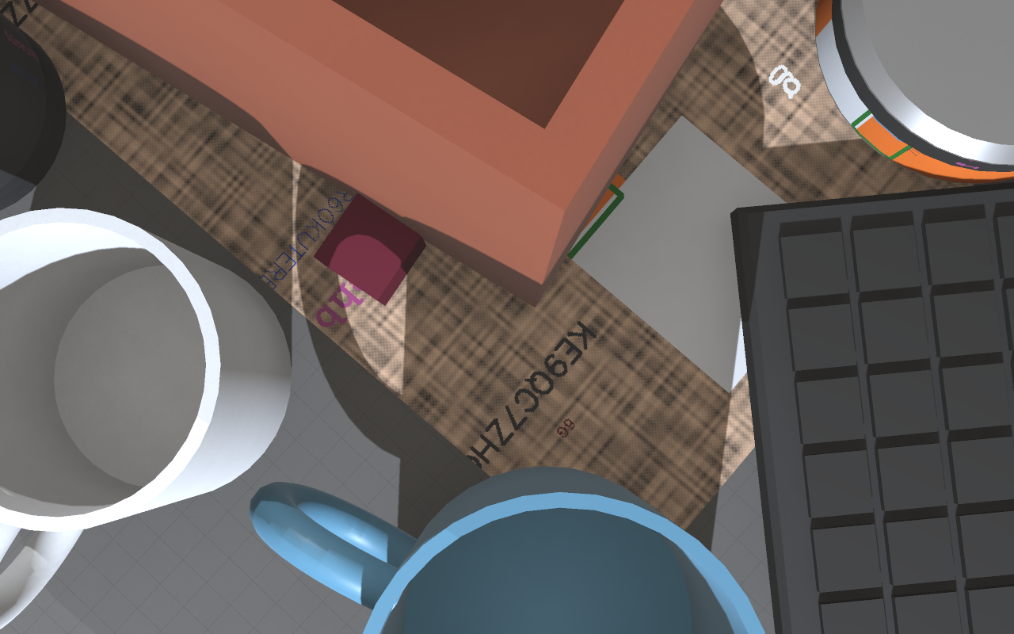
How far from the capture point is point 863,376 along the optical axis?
1.045 feet

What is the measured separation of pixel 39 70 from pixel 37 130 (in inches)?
0.62

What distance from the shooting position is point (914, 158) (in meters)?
0.32

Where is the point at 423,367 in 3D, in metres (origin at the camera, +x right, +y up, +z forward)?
(-0.023, -0.014, 0.333)

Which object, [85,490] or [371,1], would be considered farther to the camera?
[371,1]

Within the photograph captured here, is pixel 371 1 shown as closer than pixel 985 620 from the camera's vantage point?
No

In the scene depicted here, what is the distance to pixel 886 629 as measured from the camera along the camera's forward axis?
314mm

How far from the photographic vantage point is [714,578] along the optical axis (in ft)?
0.78

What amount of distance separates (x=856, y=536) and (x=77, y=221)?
20.4 centimetres

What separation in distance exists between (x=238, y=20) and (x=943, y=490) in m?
0.22

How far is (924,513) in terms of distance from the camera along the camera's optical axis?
31.6 cm

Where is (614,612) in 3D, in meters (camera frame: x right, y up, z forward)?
(0.029, -0.079, 0.324)

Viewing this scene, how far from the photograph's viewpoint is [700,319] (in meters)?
0.33

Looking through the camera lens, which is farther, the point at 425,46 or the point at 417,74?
the point at 425,46

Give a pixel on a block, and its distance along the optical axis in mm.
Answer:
[371,249], 315 mm

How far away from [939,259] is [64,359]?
234 mm

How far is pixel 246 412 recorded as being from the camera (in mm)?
282

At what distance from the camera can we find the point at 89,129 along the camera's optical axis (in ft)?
1.11
